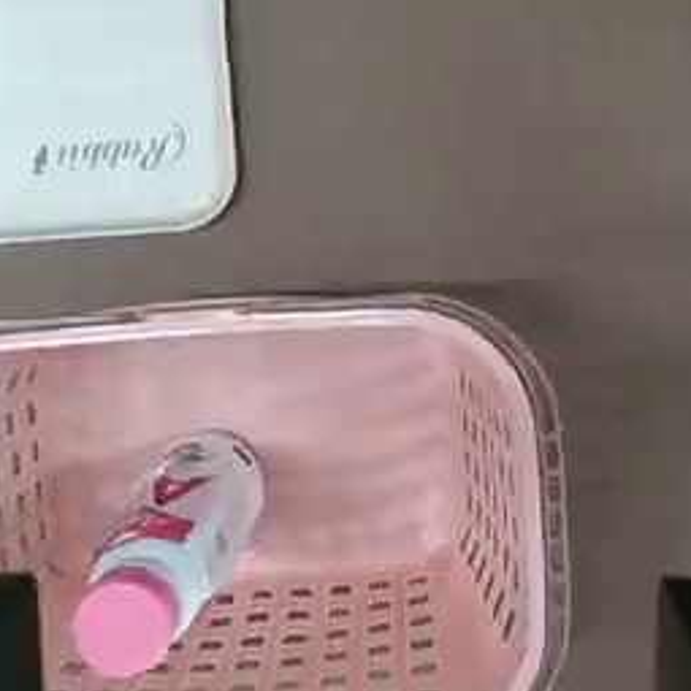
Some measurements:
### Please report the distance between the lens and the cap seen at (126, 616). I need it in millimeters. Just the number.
407

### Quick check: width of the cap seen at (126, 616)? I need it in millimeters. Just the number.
41

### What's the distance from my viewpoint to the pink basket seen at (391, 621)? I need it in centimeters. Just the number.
55.0

